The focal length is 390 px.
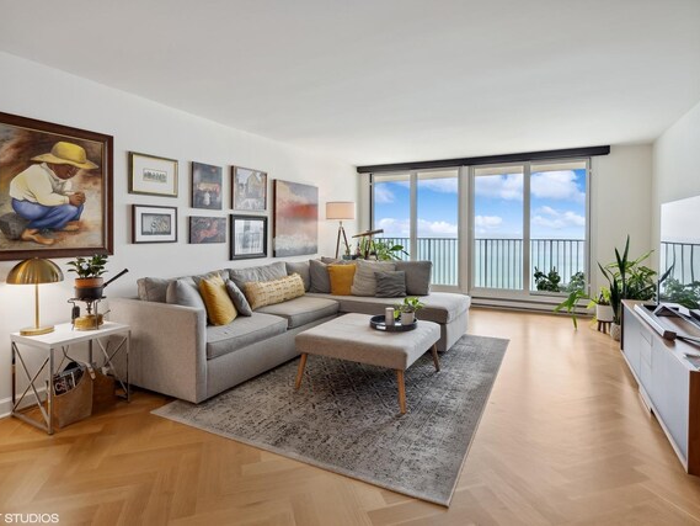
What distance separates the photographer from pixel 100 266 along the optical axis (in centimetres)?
295

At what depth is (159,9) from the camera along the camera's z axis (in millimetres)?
2112

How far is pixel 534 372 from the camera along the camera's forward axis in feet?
11.3

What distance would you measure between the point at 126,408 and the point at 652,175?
6.54 metres

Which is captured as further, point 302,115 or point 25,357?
point 302,115

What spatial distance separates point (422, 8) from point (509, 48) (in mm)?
805

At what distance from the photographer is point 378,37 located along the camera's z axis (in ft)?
7.89

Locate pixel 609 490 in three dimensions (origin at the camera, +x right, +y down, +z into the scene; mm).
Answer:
(1233, 1080, 1851)

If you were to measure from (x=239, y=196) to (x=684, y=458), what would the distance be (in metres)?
4.33

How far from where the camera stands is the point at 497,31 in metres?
2.33

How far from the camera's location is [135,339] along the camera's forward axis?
304 centimetres

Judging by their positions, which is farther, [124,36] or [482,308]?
[482,308]

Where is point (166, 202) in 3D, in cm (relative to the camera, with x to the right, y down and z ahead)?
(-175, -58, 378)

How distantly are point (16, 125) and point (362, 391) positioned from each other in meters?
3.06

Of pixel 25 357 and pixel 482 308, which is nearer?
pixel 25 357

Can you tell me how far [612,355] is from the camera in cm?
390

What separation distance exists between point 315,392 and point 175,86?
2715 mm

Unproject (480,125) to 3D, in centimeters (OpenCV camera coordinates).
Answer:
(146, -154, 439)

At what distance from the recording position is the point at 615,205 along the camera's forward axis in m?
5.50

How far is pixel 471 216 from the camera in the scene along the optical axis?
650 centimetres

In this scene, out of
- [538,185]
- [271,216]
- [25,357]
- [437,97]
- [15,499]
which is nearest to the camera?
[15,499]

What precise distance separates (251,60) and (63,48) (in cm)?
119

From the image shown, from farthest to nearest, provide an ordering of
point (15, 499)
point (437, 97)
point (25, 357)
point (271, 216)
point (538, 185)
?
point (538, 185) > point (271, 216) > point (437, 97) > point (25, 357) > point (15, 499)
